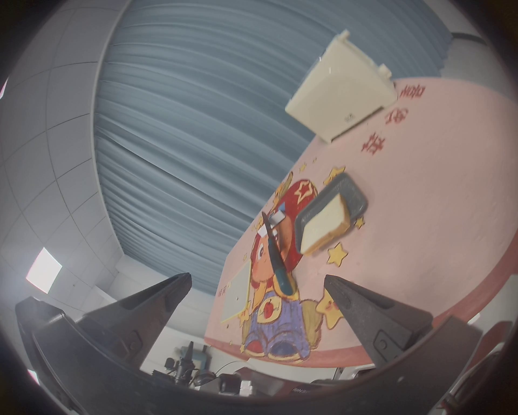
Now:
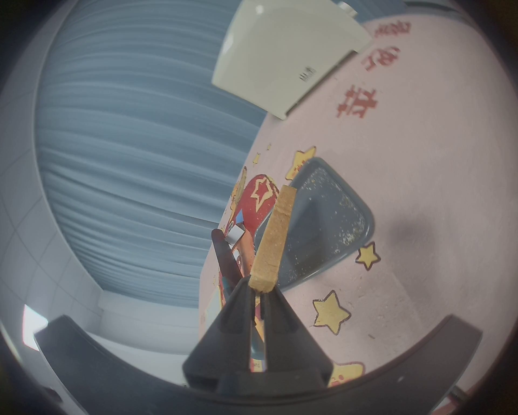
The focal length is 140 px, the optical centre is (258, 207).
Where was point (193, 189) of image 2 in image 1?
[237, 182]
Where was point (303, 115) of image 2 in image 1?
[342, 144]
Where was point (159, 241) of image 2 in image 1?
[193, 221]
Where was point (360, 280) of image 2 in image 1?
[354, 234]
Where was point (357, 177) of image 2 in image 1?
[362, 186]
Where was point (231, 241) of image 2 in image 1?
[272, 222]
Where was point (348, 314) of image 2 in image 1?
[346, 253]
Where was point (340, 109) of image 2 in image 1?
[364, 146]
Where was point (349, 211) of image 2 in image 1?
[354, 201]
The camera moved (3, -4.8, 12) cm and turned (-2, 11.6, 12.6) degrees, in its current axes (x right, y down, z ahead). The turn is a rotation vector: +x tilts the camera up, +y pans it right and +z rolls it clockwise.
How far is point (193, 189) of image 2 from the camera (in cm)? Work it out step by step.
In image 1: (237, 182)
Lens distortion: small
With the camera's turn undone = (237, 182) rotated by (2, -11.6, -12.6) degrees = (201, 184)
Shift in x = 201 - 193 = 8 px, too small to triangulate
Depth: about 99.5 cm
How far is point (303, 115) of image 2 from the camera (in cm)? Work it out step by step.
In image 1: (342, 144)
Lens distortion: too large to triangulate
Depth: about 20.0 cm
